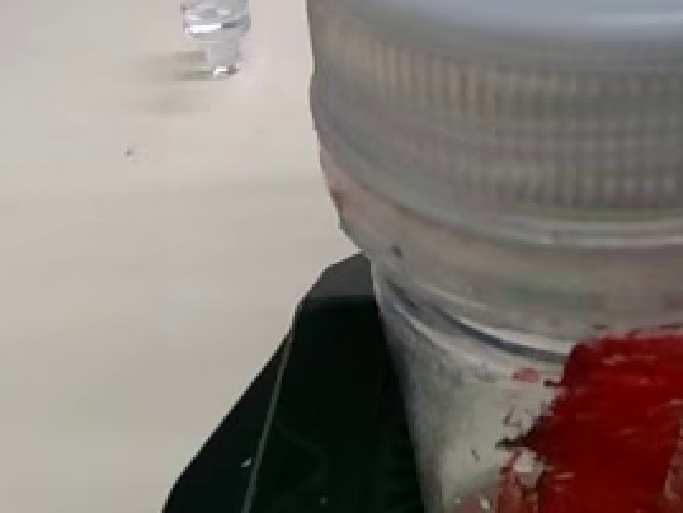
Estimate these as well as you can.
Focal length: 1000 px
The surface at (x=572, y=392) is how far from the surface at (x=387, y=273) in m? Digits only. 0.013
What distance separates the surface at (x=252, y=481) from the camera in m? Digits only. 0.063
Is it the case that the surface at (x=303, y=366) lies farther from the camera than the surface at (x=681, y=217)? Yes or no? yes
